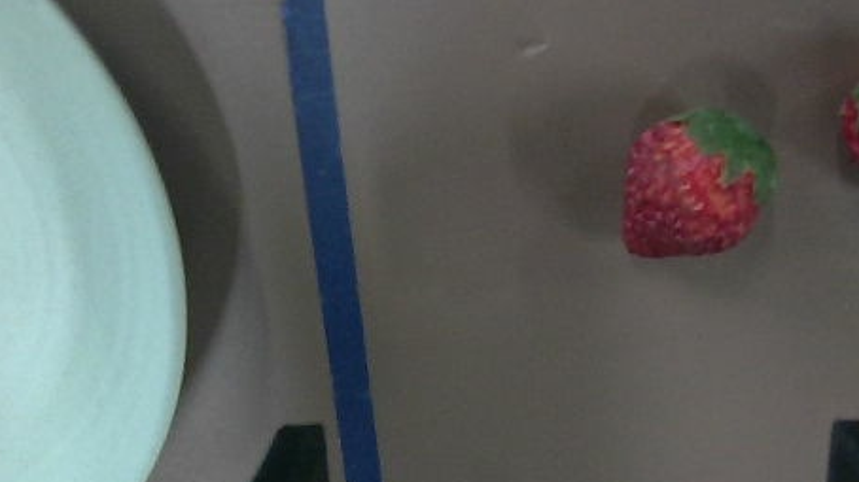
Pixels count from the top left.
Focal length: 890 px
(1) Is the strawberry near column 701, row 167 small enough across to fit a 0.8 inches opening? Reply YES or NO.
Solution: NO
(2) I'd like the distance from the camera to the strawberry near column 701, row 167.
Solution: 7.4 inches
